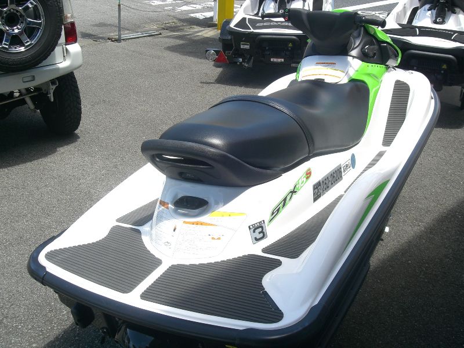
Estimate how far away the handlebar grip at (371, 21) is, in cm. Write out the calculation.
Endpoints: (357, 18), (385, 24)
Actual span ~ 14.2 cm
Span in pixels = sqrt((385 - 357)**2 + (24 - 18)**2) = 29 px
Focal length ~ 510 px
Distance = focal length * actual span / span in pixels = 510 * 14.2 / 29 = 249.7 cm
